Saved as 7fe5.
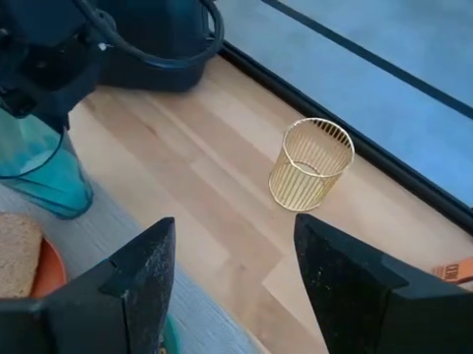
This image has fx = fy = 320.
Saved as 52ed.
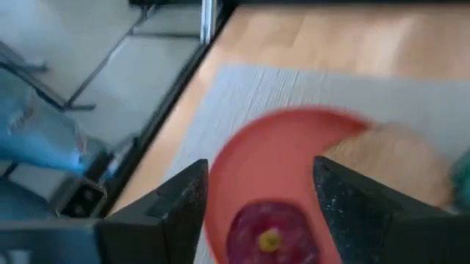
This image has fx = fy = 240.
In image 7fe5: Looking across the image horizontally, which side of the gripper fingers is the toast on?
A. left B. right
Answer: A
